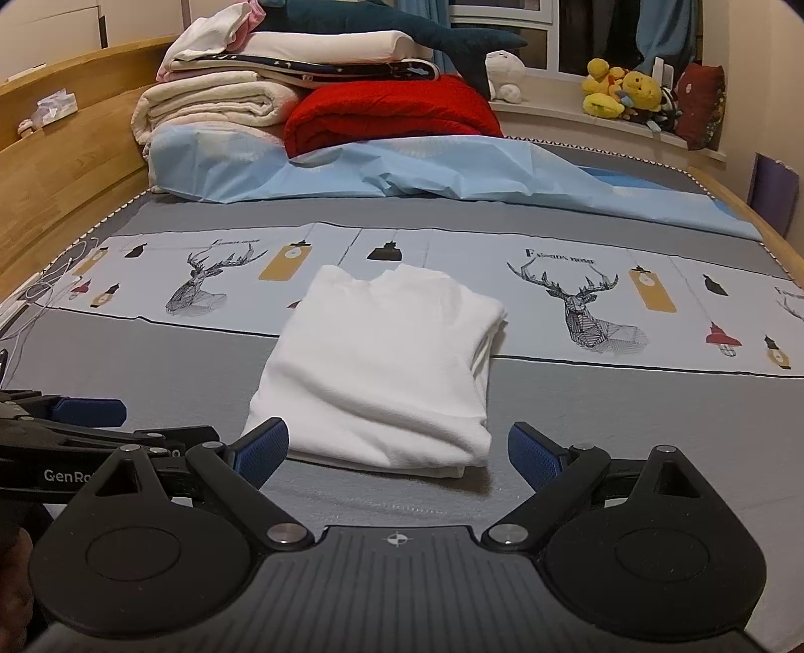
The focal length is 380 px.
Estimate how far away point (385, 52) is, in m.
0.772
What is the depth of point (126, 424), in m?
0.368
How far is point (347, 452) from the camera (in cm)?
32.1
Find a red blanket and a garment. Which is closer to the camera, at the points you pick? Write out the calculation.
Red blanket: at (347, 112), depth ≈ 79.9 cm
Garment: at (375, 375), depth ≈ 35.3 cm
Depths: 35.3 < 79.9
Answer: garment
